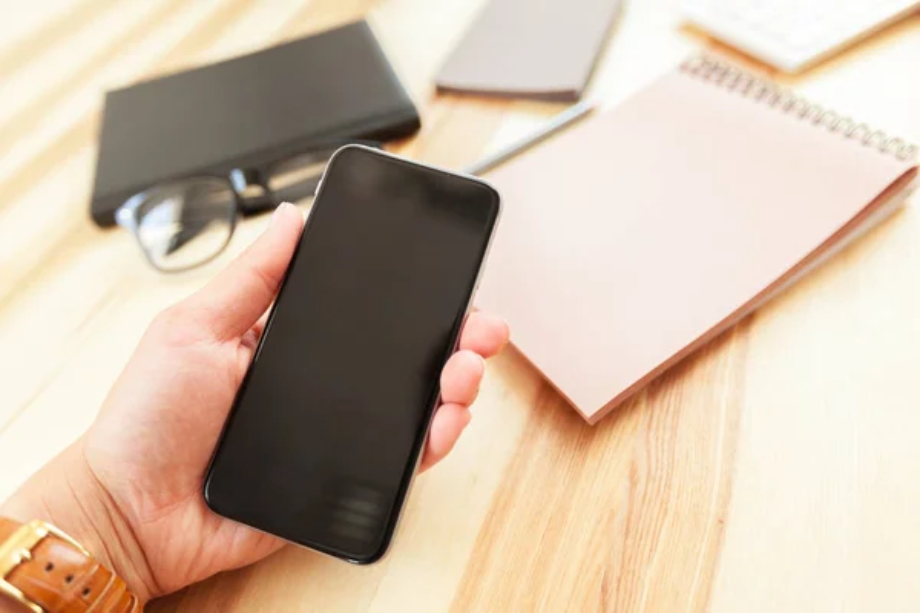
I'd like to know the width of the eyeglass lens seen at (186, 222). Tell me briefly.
My estimate is 53 millimetres.

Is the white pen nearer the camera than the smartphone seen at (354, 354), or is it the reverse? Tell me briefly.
The smartphone sits closer.

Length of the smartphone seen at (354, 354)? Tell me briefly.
Around 156 millimetres, longest side.

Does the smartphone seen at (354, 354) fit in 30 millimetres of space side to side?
Nope.

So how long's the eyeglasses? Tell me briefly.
around 130 millimetres

